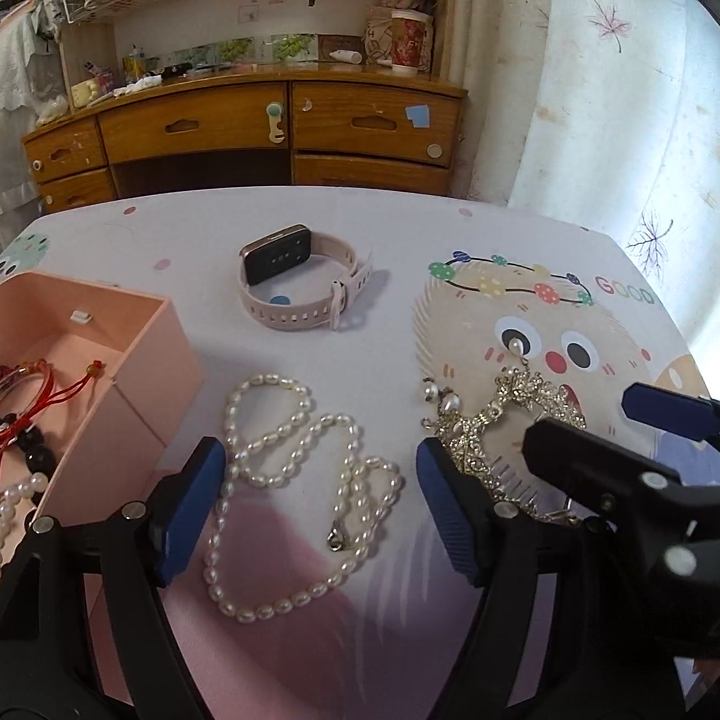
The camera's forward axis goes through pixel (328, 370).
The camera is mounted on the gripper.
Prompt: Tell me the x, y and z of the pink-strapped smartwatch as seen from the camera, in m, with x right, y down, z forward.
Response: -0.021, -0.055, 0.182

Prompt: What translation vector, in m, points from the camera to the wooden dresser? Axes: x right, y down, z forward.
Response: 0.070, -0.447, 0.578

